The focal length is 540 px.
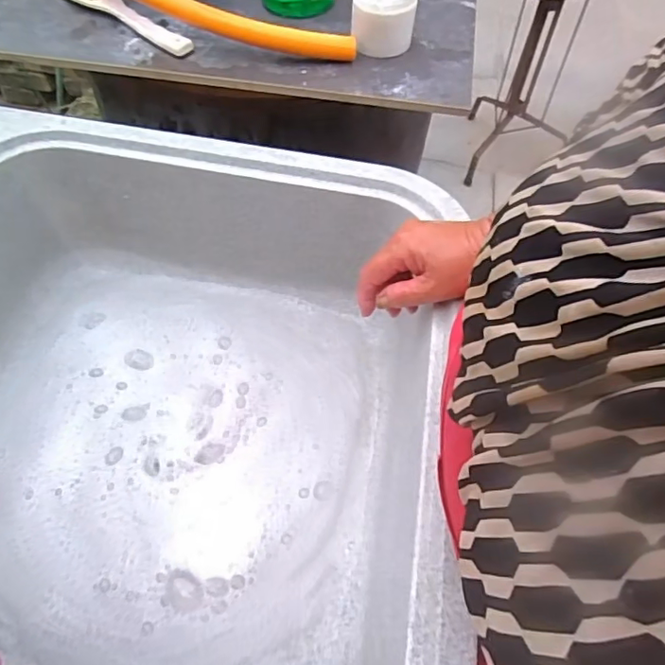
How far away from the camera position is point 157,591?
490mm

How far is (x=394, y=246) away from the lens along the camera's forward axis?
42.6 centimetres

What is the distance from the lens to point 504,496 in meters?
0.211

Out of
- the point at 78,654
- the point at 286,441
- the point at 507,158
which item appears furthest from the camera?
the point at 507,158

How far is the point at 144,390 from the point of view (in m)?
0.588

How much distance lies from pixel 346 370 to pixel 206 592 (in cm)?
24.7

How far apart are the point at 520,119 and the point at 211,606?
67.14 inches

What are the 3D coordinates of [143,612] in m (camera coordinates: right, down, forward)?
(-0.161, 0.231, 0.483)

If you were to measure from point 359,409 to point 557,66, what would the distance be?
5.099 ft

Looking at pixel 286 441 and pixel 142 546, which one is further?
pixel 286 441

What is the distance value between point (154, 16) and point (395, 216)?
35.8 centimetres

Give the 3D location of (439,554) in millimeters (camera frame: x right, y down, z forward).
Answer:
(62, 128, 343)

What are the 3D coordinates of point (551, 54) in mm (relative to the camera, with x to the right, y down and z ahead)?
(662, -847, 1576)

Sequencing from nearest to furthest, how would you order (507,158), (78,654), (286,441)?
(78,654), (286,441), (507,158)

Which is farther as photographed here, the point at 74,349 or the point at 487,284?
the point at 74,349

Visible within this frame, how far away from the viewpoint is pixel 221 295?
65.2 cm

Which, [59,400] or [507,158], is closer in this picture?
[59,400]

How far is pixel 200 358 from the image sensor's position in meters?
0.607

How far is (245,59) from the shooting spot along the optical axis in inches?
20.88

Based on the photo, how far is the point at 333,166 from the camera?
0.518 m

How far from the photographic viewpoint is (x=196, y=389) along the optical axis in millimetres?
591

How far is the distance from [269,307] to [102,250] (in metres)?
0.217

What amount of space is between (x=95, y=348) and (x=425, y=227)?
1.302ft
